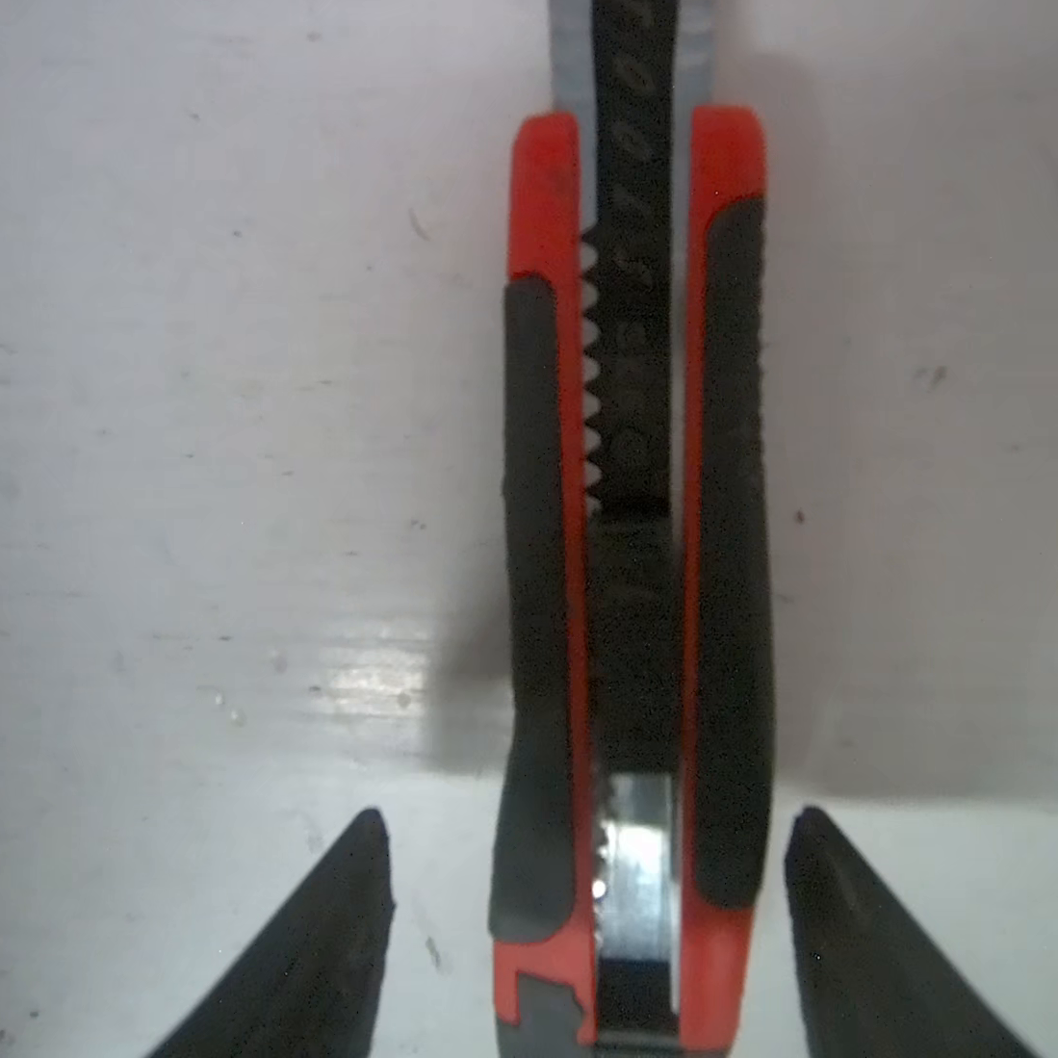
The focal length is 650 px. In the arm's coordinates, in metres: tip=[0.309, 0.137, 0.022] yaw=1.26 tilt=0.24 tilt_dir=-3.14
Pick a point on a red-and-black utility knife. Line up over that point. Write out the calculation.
Red-and-black utility knife: pixel (631, 838)
Going straight down, the gripper lands at: (585, 841)
Gap right in the picture ≈ 0.007 m
Gap up in the picture ≈ 0.002 m
Picture right, in the arm's axes = (cos(yaw), sin(yaw)) = (cos(1.26), sin(1.26)) = (0.306, 0.952)
Picture up, in the arm's axes = (-sin(yaw), cos(yaw)) = (-0.952, 0.306)
Move = gap right × picture right + gap up × picture up = 0.007 × (0.306, 0.952) + 0.002 × (-0.952, 0.306) = (0.000, 0.007) m
Goal = tip + move = (0.309, 0.137) + (0.000, 0.007) = (0.309, 0.144) m
Length of the move = √(0.000² + 0.007²) = 0.007 m
Lined up to begin with (within 0.02 m)? 0.007 < 0.02, so yes
